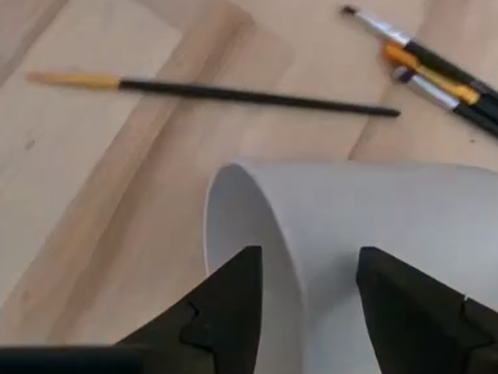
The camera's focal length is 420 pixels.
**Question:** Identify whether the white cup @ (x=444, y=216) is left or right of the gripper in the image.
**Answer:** right

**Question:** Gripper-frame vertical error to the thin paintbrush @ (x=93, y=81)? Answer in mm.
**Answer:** up by 42 mm

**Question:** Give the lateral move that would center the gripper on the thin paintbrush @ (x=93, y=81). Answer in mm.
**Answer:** left by 79 mm

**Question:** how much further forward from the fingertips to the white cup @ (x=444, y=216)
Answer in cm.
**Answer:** approx. 1.8 cm

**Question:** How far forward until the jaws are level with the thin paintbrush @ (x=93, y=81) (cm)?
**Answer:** approx. 6.4 cm

